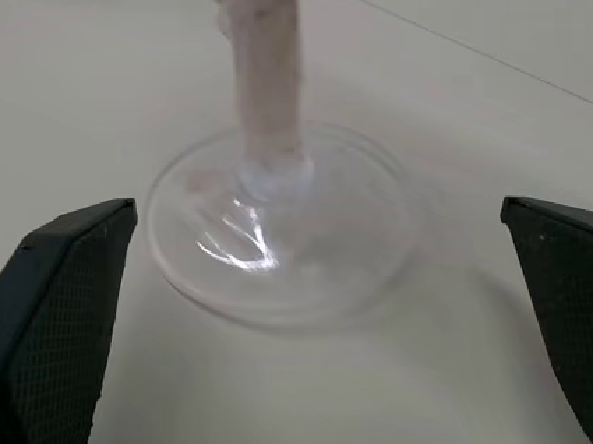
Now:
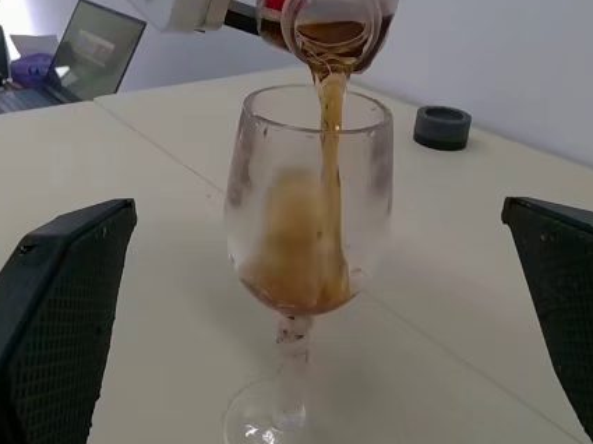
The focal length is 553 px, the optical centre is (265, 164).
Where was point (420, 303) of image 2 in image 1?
[491, 32]
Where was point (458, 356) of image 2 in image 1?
[576, 100]
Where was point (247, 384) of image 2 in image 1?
[198, 158]
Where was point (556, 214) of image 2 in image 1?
on the gripper
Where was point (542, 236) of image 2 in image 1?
on the gripper
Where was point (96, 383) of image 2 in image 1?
on the gripper
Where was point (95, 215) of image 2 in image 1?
on the gripper
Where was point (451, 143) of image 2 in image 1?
out of view
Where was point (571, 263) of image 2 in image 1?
on the gripper
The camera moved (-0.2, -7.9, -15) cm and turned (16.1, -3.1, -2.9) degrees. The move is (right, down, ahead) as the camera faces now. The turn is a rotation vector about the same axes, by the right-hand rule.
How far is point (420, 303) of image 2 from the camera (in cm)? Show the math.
Same point in image 1: (491, 32)
Lens distortion: small
Without the rotation = (491, 32) rotated by (-16.1, 3.1, 2.9) degrees = (523, 201)
Parallax in x = 523 − 420 = 103 px
Pixels from centre = 523 − 265 = 258 px
Depth = (focal length × move right − pixels from centre × move ahead) ÷ parallax = (553 × (-0.2) − 258 × (-15)) ÷ 103 = (-110.6 − (-3870)) ÷ 103 = 3759.4 ÷ 103 = 36.5 cm
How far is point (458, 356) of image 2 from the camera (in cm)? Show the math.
Same point in image 1: (576, 100)
Lens distortion: small
Without the rotation = (576, 100) rotated by (-16.1, 3.1, 2.9) degrees = (620, 274)
Parallax in x = 620 − 458 = 162 px
Pixels from centre = 620 − 265 = 355 px
Depth = (focal length × move right − pixels from centre × move ahead) ÷ parallax = (553 × (-0.2) − 355 × (-15)) ÷ 162 = (-110.6 − (-5325)) ÷ 162 = 5214.4 ÷ 162 = 32.2 cm
